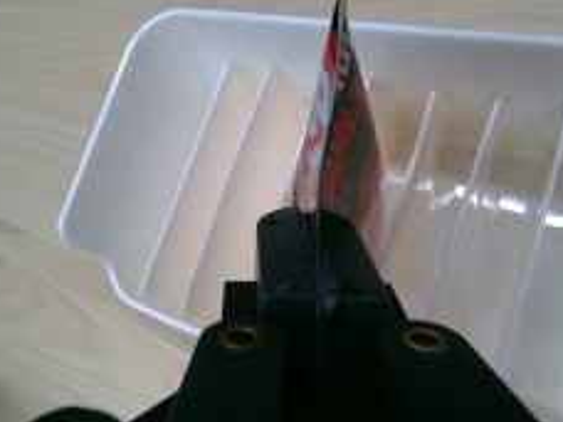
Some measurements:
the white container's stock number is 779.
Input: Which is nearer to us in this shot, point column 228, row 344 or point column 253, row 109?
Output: point column 228, row 344
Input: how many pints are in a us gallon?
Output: 8 pints
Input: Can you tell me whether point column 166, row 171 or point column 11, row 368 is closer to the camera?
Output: point column 166, row 171
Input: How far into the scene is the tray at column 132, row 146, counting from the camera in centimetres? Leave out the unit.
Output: 26.8
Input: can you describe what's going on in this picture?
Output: a black gripper is holding a thin packet with red, black and white printing upright. below it is a white ribbed tray sitting on a pale wood-look surface.
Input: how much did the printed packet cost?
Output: the photo doesn't show a price, so i can't tell.
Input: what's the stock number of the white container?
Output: it's 779
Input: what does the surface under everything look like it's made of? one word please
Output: wood
